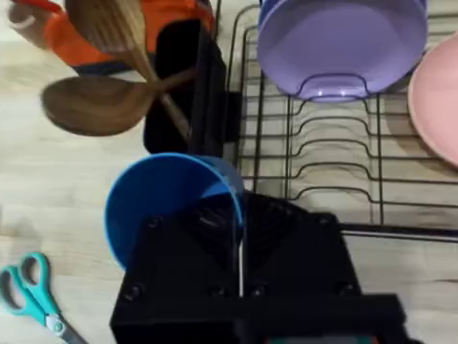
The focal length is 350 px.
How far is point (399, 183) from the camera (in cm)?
41.9
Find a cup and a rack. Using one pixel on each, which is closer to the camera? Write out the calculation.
Cup: pixel (28, 18), depth ≈ 52.5 cm
Rack: pixel (338, 158), depth ≈ 44.0 cm
Compare the depths: 44.0 < 52.5
Closer to the camera: rack
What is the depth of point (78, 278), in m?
0.468
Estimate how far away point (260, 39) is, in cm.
38.9
